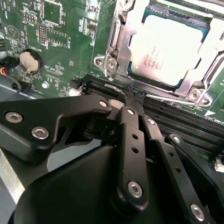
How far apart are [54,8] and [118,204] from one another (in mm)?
145

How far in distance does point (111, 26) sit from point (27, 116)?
0.092 metres

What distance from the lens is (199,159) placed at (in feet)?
0.345

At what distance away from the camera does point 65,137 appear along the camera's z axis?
0.329 feet

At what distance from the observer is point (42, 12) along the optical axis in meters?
0.148

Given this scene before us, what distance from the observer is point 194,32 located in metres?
0.116

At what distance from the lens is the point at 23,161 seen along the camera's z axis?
69 mm

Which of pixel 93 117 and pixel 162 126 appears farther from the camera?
pixel 162 126

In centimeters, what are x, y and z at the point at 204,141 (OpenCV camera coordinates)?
(8.6, 2.8, 17.0)

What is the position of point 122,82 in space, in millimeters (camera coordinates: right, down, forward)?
(10, -26, 162)

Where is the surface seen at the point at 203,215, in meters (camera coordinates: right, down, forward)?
(0.032, 0.036, 0.064)

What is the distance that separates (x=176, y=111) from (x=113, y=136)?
7.7 cm

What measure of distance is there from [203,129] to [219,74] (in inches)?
2.09

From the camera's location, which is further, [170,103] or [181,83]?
[170,103]

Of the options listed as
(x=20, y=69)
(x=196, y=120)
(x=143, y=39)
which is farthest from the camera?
(x=20, y=69)

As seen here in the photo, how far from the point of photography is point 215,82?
0.449 ft

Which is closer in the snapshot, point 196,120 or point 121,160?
point 121,160

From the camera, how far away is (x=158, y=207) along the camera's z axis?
6.9cm

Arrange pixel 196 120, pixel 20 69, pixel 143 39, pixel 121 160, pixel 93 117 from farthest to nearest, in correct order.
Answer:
pixel 20 69 → pixel 196 120 → pixel 143 39 → pixel 93 117 → pixel 121 160

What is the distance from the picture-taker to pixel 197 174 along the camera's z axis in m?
0.096

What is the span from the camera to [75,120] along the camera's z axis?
96mm

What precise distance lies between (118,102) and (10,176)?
3.36 inches

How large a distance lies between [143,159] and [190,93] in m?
0.085
